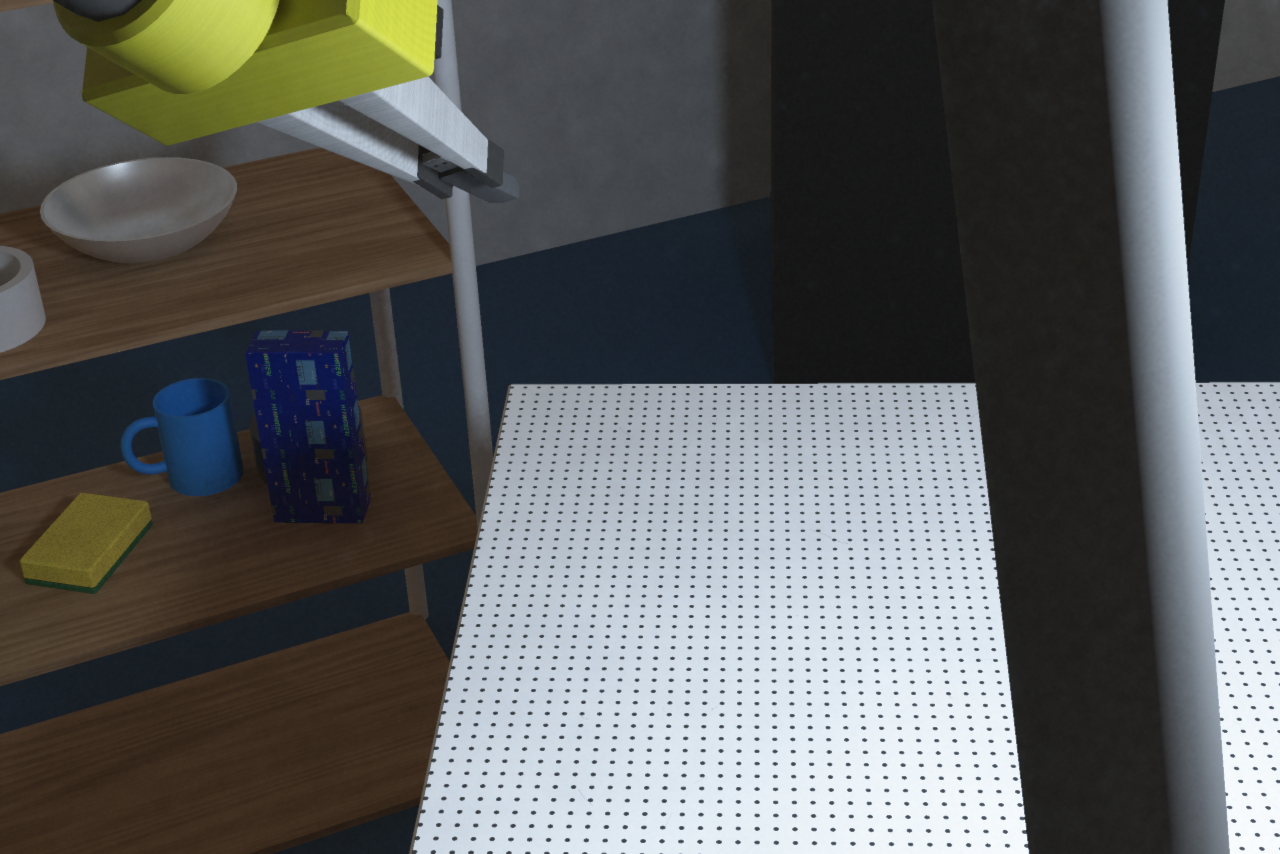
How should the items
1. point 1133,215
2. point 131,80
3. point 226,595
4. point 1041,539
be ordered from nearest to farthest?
point 1133,215 < point 1041,539 < point 131,80 < point 226,595

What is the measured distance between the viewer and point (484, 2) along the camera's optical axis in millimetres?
2556

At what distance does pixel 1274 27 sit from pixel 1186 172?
43.93 inches

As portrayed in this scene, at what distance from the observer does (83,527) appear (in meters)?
1.67

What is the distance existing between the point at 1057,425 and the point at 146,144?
84.69 inches

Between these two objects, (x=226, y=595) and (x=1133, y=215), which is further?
(x=226, y=595)

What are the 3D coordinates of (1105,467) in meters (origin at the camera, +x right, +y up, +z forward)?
(0.117, -0.010, 0.471)

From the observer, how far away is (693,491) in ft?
3.59

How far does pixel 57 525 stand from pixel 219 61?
109.1 centimetres

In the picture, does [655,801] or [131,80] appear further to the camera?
[655,801]

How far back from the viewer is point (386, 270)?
1.52 m

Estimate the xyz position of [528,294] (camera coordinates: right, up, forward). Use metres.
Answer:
(-0.159, 0.189, 2.672)

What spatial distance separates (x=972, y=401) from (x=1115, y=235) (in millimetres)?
722

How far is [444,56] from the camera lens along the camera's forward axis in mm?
1429

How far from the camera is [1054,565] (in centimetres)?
48.5

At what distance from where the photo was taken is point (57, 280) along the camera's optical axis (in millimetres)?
1528

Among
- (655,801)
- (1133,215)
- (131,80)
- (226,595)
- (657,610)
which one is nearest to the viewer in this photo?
(1133,215)

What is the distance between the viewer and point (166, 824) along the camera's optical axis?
178.1 cm

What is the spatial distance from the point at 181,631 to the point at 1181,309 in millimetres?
1258

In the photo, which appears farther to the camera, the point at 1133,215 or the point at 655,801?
the point at 655,801

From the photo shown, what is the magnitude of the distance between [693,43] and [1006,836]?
79.51 inches

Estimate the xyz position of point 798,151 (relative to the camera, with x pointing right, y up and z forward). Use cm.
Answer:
(19.0, 33.1, 224.5)

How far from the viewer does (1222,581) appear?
1004 mm
